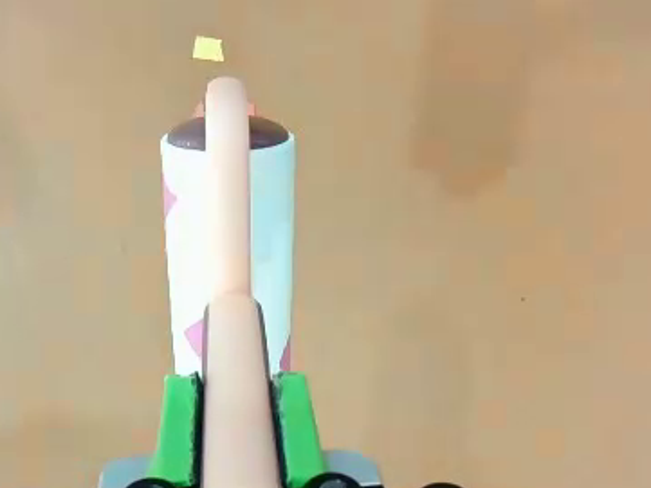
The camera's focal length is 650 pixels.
(1) is the yellow scrap @ (208, 51) closer than 0.67 metres to the camera
(yes/no)
Solution: Yes.
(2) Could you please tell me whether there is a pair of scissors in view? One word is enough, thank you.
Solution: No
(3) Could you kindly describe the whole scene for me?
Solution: A tan surface fills most of the view, with a few darker, blurry patches and a small yellow piece near the top. A pale white and light blue object with pink patches and a dark brown end is left of centre, partly hidden behind a long beige bar. Bright green pieces flank the bar at the bottom of the picture.
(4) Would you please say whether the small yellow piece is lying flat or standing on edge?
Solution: Lying flat
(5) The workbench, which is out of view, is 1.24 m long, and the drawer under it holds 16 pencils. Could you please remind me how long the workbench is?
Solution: The workbench is 1.24 m long.
(6) The point @ (231, 229) — depth? Use m. Answer in a sentence.
Solution: It's 0.173 metres away.
